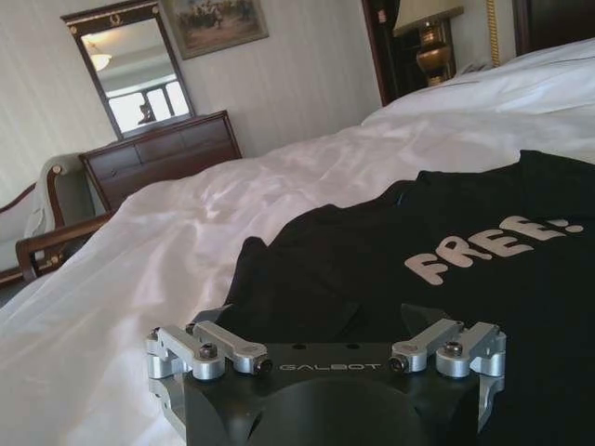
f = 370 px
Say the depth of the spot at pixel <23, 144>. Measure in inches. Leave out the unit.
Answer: 117.2
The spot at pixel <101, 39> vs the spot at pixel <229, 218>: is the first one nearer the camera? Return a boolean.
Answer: false
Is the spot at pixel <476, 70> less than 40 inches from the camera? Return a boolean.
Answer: false
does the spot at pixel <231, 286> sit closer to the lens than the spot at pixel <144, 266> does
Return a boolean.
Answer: true
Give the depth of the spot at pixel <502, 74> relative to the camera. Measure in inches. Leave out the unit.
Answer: 40.3
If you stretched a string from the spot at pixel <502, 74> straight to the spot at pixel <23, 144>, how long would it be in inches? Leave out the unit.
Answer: 135.6
